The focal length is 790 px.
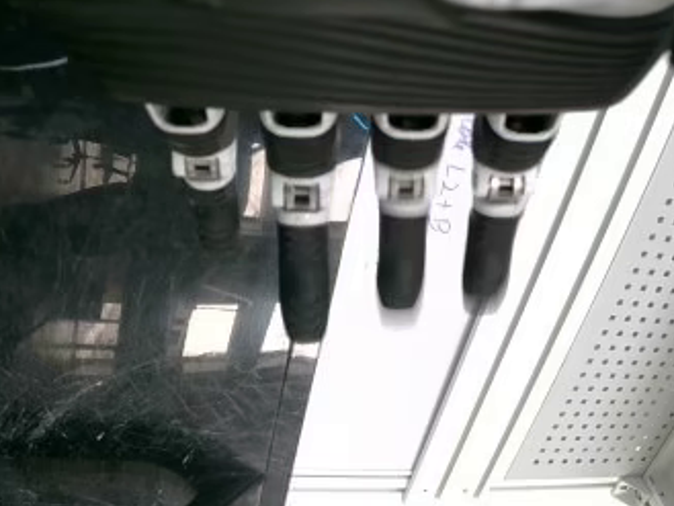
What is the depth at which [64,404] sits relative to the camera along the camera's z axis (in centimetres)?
28.9

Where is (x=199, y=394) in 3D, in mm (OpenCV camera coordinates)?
(-52, 54, 297)

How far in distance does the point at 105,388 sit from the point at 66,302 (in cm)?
4.1

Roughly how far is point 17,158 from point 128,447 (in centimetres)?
12.9

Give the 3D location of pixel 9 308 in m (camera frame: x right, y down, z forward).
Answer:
(-0.114, 0.019, 0.262)

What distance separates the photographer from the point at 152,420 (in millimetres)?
300

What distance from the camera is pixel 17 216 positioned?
245 mm

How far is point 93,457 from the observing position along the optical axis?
30.5 cm

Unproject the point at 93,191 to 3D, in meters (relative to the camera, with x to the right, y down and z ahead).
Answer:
(-0.077, -0.020, 0.246)

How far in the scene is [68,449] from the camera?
0.988ft

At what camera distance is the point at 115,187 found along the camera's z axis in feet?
0.810

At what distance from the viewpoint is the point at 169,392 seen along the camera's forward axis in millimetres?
294

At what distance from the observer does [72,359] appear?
0.279 meters

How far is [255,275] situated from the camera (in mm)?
273
